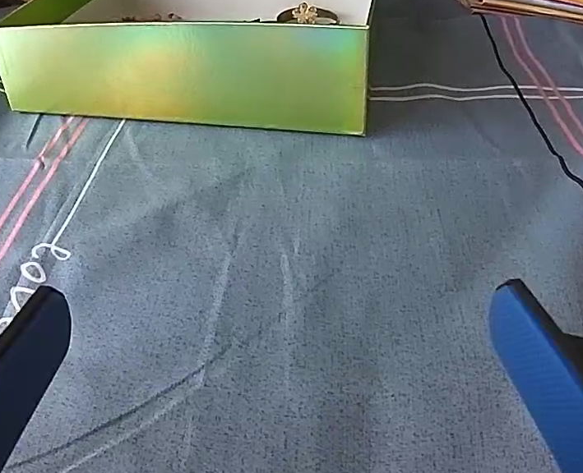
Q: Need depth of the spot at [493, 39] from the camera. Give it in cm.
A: From the lens, the spot at [493, 39] is about 40.2 cm away.
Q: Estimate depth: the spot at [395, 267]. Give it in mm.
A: From where the picture was taken, the spot at [395, 267] is about 234 mm away.
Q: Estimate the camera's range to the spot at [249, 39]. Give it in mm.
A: The spot at [249, 39] is at a depth of 272 mm.
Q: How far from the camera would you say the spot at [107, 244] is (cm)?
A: The spot at [107, 244] has a depth from the camera of 24.8 cm.
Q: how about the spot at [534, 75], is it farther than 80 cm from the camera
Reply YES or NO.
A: NO
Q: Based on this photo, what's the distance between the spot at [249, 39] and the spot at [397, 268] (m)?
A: As the crow flies, the spot at [249, 39] to the spot at [397, 268] is 0.152 m.
